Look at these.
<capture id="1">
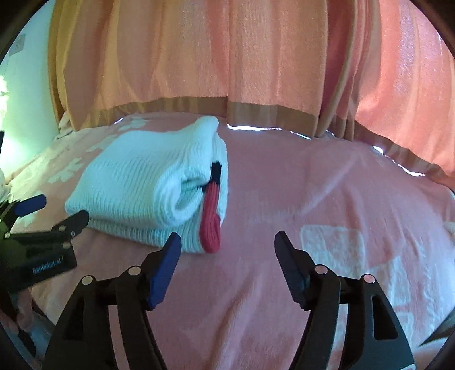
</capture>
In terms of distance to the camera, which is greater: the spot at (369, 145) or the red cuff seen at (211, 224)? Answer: The spot at (369, 145).
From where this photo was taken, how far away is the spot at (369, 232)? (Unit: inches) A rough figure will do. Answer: About 9 inches.
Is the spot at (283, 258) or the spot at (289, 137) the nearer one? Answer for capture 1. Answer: The spot at (283, 258).
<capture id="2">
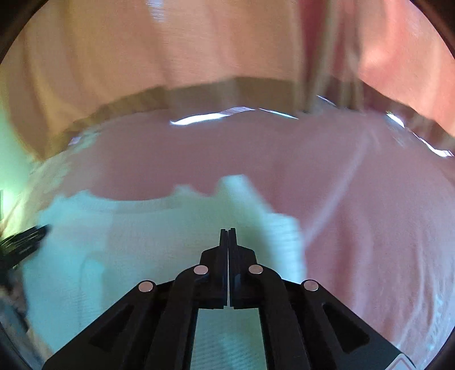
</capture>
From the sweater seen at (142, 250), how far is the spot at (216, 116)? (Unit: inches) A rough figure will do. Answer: About 10 inches.
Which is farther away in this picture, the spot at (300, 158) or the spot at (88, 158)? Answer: The spot at (88, 158).
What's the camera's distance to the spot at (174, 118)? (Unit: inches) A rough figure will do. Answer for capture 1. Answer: About 20 inches.
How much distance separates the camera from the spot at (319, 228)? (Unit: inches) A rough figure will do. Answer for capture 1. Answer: About 9 inches.
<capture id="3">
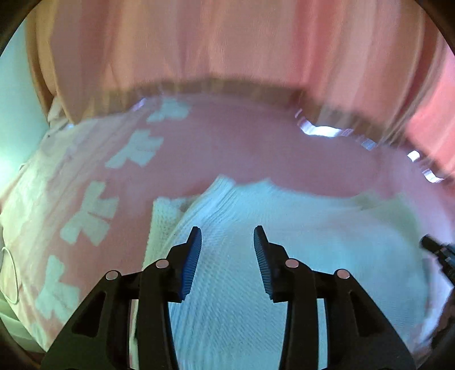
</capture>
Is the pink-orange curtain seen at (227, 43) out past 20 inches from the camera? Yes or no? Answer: No.
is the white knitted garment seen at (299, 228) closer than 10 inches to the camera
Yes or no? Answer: Yes.
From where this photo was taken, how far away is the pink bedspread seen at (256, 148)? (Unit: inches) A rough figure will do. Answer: About 12 inches.
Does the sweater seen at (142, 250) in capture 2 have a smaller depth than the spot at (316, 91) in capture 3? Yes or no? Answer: Yes.
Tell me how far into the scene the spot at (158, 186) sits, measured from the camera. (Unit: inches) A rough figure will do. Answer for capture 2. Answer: About 9 inches.
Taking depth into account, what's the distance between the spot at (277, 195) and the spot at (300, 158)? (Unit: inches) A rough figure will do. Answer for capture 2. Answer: About 3 inches.
